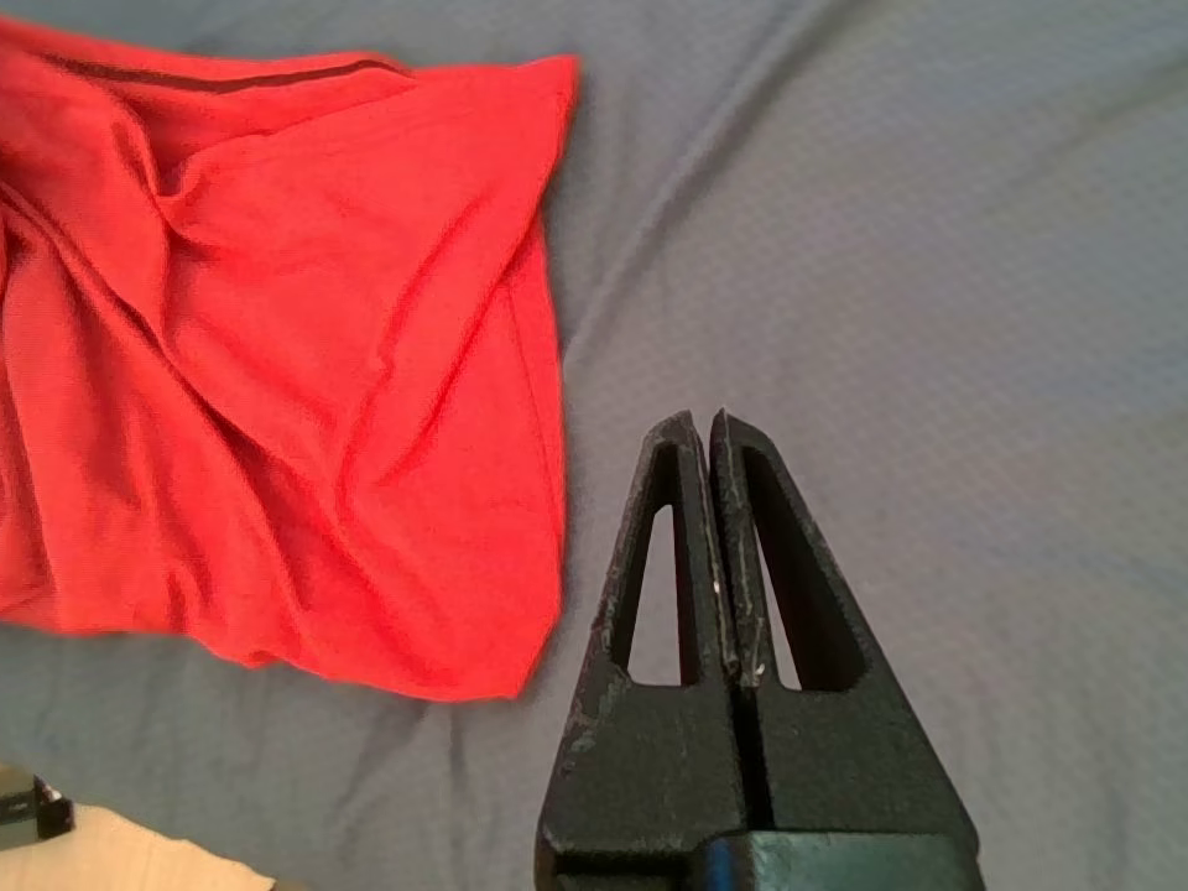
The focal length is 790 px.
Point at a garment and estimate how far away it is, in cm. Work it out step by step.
Pixel: (236, 373)
Endpoints: (171, 632), (223, 59)
Span in pixels = √((223 − 171)² + (632 − 59)²) = 575 px
Physical span ≈ 29.0 cm
Depth = focal length × physical span ÷ span in pixels = 790 × 29.0 ÷ 575 = 39.8 cm
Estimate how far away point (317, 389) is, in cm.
36.7
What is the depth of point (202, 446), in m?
0.38
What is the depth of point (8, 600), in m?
0.38
